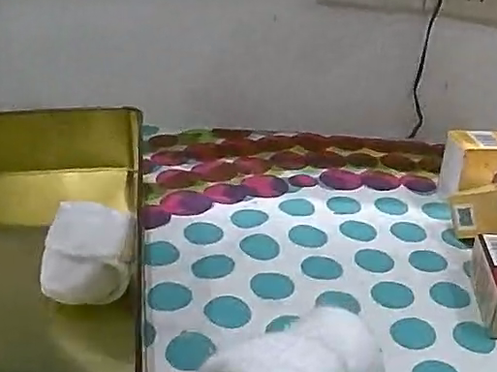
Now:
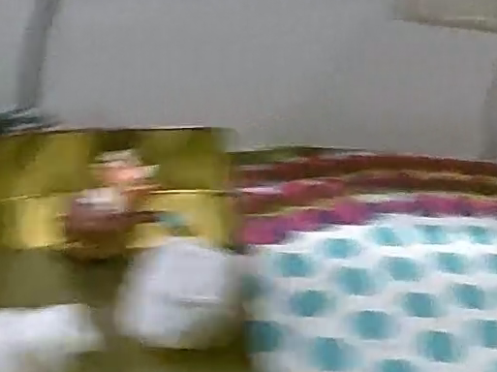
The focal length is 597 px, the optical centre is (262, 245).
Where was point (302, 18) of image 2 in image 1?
[223, 5]
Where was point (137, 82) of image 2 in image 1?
[69, 71]
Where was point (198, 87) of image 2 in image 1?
[126, 74]
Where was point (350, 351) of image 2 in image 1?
[252, 309]
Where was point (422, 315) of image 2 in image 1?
[326, 277]
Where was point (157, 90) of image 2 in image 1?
[88, 78]
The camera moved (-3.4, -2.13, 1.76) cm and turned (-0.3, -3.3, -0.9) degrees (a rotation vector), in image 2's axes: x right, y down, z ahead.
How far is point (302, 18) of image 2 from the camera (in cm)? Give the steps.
Match in image 1: (223, 5)
Lens distortion: too large to triangulate
Estimated depth ≈ 44.0 cm
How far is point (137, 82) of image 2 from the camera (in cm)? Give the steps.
Match in image 1: (69, 71)
Lens distortion: too large to triangulate
Estimated depth ≈ 47.6 cm
